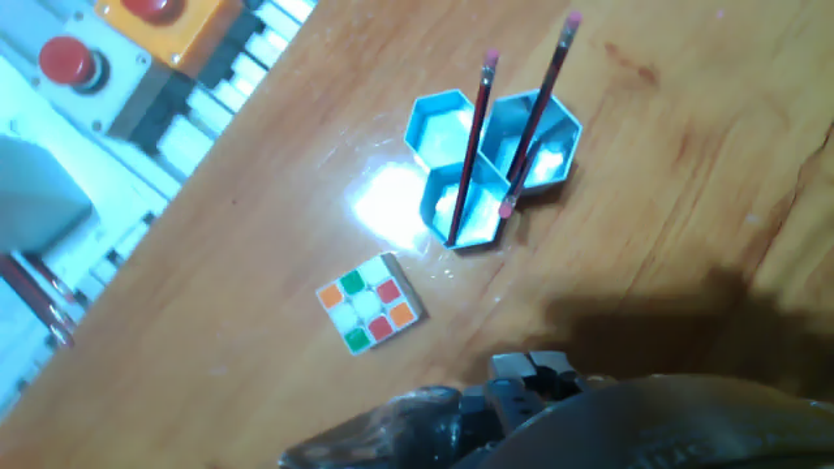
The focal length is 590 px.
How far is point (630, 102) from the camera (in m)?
0.479
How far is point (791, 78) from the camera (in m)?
0.481
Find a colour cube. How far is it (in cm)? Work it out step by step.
Position in the image: (369, 300)
Edge pixels: (334, 324), (407, 283)
Apparent size = sqrt((407 - 334)^2 + (324 - 283)^2) = 84 px
Physical size ≈ 6.1 cm
Distance = focal length * physical size / apparent size = 590 * 6.1 / 84 = 42.8 cm
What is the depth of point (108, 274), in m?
0.475
